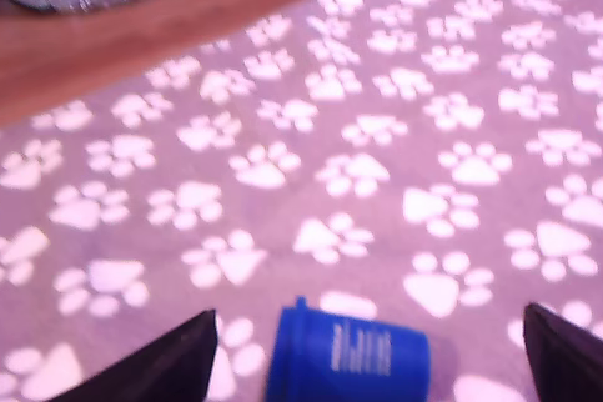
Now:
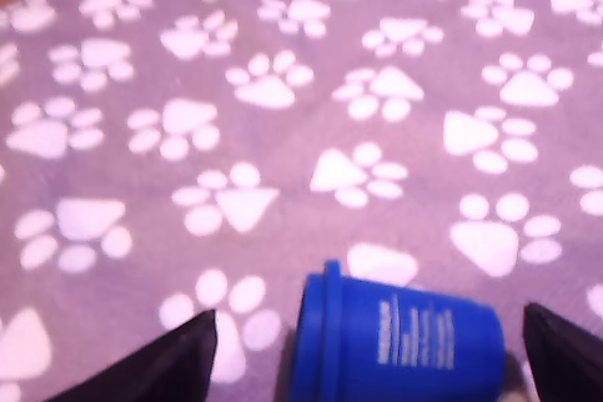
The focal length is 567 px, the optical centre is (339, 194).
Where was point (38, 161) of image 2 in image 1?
[74, 231]
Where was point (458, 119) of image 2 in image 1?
[416, 194]
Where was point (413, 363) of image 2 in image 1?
[359, 371]
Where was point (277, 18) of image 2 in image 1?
[273, 116]
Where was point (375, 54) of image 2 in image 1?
[352, 144]
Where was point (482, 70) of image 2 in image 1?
[438, 156]
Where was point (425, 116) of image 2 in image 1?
[389, 192]
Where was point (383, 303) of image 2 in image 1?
[337, 326]
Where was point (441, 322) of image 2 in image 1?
[381, 341]
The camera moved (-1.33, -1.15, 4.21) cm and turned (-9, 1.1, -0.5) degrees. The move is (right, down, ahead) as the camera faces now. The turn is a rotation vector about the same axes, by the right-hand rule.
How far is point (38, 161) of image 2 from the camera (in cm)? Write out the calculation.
Same point in image 1: (74, 231)
Lens distortion: small
With the camera's turn undone = (74, 231) rotated by (9, -1.1, 0.5) degrees = (60, 139)
Parallax in x = 60 - 38 = 22 px
Pixels from centre = 60 - 339 = -279 px
Depth = (focal length × move right - pixels from centre × move ahead) / parallax = (567 × (-1.33) - (-279) × 4.21) / 22 = (-754.11 - (-1174.59)) / 22 = 420.48 / 22 = 19.1 cm
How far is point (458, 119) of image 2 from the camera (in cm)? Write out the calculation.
Same point in image 1: (416, 194)
Lens distortion: small
With the camera's turn undone = (416, 194) rotated by (9, -1.1, 0.5) degrees = (406, 105)
Parallax in x = 406 - 458 = -52 px
Pixels from centre = 406 - 339 = 67 px
Depth = (focal length × move right - pixels from centre × move ahead) / parallax = (567 × (-1.33) - 67 × 4.21) / (-52) = (-754.11 - 282.07) / (-52) = -1036.18 / (-52) = 19.9 cm
